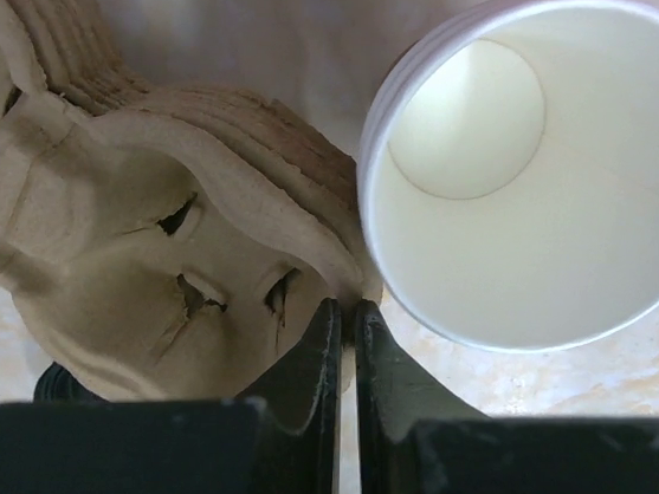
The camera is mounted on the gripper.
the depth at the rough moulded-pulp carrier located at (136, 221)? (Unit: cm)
18.7 cm
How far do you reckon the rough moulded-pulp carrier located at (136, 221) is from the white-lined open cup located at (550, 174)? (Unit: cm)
15.3 cm
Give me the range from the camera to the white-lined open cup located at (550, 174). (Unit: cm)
18.6 cm
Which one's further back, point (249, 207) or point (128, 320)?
Point (128, 320)
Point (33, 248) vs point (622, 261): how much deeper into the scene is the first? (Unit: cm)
2.4 cm
